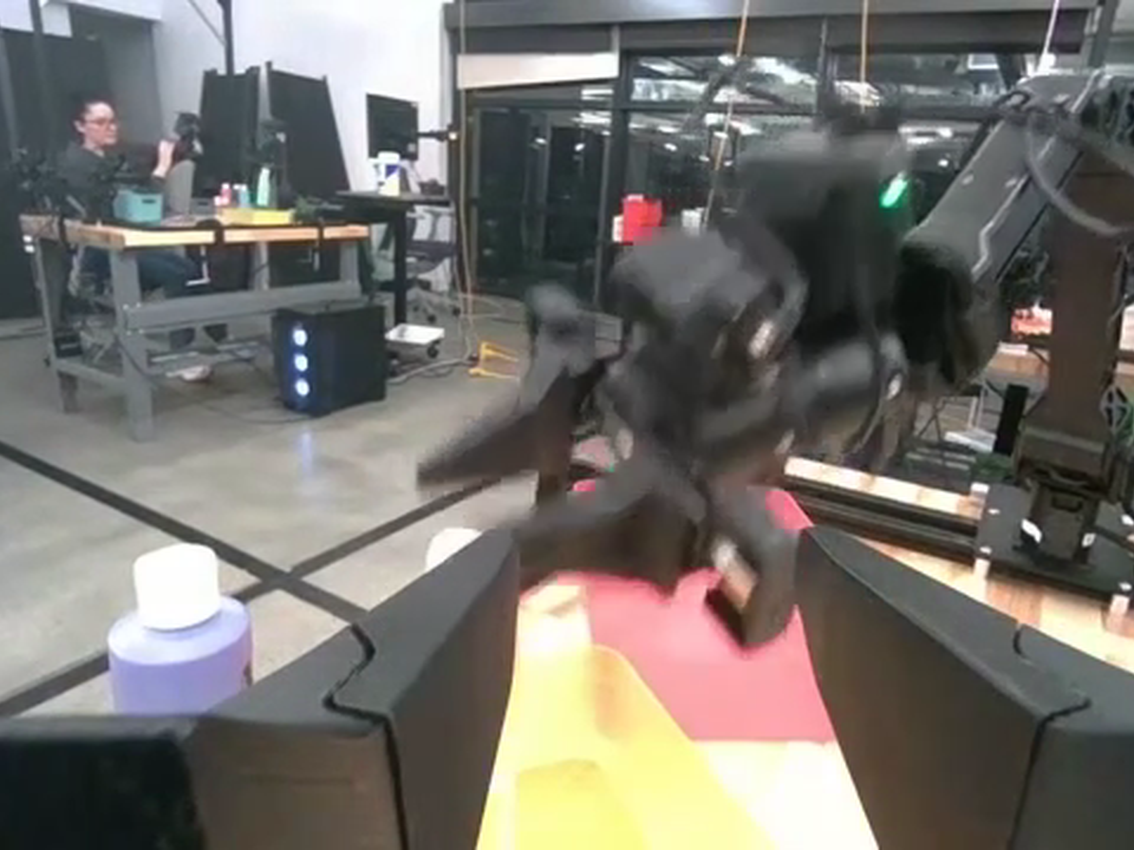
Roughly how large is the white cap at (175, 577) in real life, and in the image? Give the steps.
Physical size: about 3.0 cm
Endpoints: (172, 547), (182, 627)
Size in the image = sqrt((182 - 172)^2 + (627 - 547)^2) = 81 px
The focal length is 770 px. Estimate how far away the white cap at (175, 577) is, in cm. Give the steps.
Depth = focal length * physical size / size in the image = 770 * 3.0 / 81 = 28.5 cm
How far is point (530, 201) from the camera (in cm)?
541.1
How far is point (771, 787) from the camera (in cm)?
42.6
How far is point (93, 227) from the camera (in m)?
2.939
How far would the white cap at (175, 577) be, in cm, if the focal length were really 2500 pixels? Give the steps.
Depth = focal length * physical size / size in the image = 2500 * 3.0 / 81 = 92.6 cm
